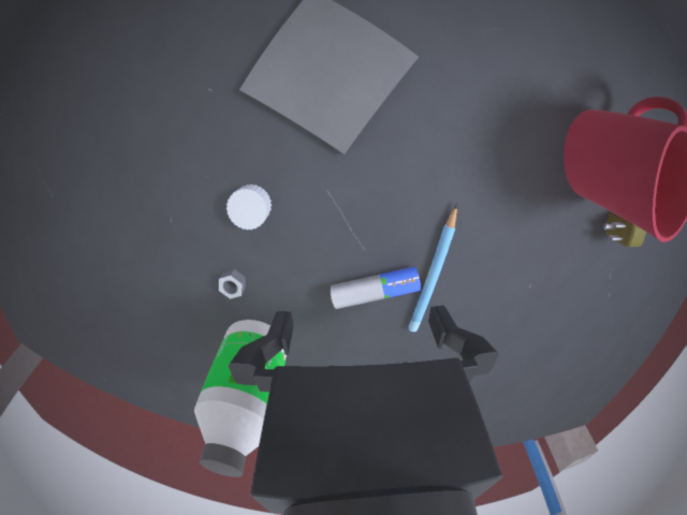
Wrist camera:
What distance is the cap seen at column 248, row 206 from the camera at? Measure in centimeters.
Close to 17.7 centimeters.
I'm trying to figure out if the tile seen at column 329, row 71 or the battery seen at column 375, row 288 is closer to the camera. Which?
The tile is nearer.
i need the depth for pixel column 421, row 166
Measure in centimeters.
That's 17.9 centimeters.
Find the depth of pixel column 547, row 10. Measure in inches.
I'd estimate 4.5 inches.
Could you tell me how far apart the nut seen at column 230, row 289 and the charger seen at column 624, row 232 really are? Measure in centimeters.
I'd say 35.4 centimeters.
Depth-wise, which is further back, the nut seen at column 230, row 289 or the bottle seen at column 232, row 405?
The nut is deeper.
